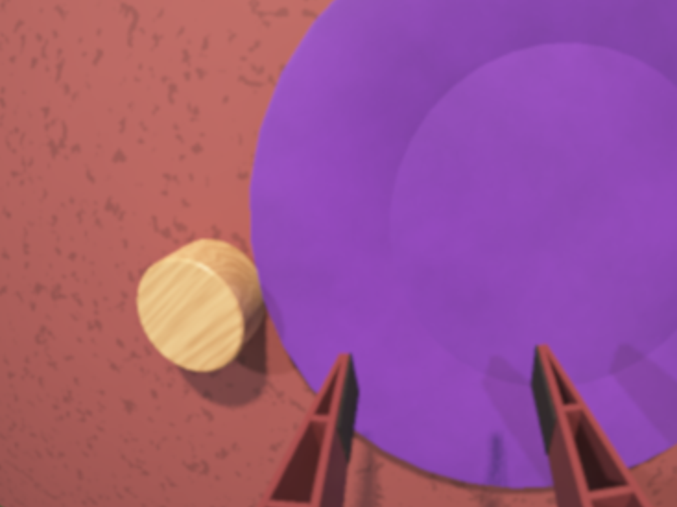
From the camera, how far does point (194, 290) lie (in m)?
0.190

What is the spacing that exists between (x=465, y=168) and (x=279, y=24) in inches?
3.89

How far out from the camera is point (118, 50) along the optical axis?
20.1 centimetres

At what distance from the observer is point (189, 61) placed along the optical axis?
0.642ft

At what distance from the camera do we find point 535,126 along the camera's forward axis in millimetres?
172

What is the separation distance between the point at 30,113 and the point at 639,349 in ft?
1.098

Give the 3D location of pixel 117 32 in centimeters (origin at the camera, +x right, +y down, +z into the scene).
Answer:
(-11.2, -10.2, 19.8)

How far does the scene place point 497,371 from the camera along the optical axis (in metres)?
0.204

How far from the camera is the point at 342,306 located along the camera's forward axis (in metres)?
0.201

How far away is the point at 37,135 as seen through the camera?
0.222 metres

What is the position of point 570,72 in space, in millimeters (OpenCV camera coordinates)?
(90, -72, 163)

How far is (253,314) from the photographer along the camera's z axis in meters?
0.203

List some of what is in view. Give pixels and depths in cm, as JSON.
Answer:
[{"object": "plate", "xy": [535, 188], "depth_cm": 17.9}, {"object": "cylinder", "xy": [201, 305], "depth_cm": 19.1}]
